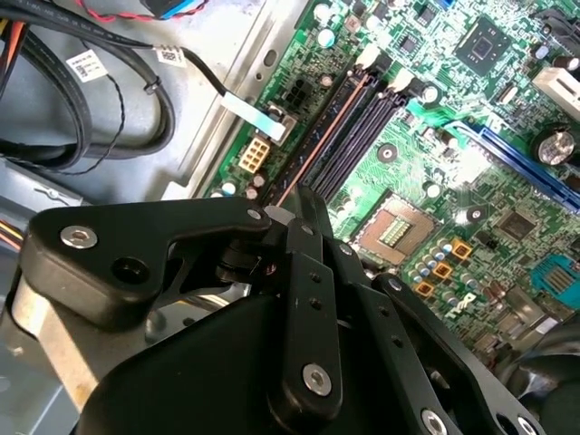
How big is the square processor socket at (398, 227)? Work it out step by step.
Real size ≈ 4.0 cm
Edges: (377, 256), (414, 208)
Size in pixels = sqrt((414 - 377)^2 + (256 - 208)^2) = 61 px
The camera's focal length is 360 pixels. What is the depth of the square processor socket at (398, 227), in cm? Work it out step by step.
Depth = focal length * real size / size in pixels = 360 * 4.0 / 61 = 23.6 cm
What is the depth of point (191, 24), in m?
0.195
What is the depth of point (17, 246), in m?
0.217
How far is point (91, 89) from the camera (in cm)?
20.5
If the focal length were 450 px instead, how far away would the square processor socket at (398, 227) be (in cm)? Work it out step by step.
Depth = focal length * real size / size in pixels = 450 * 4.0 / 61 = 29.5 cm
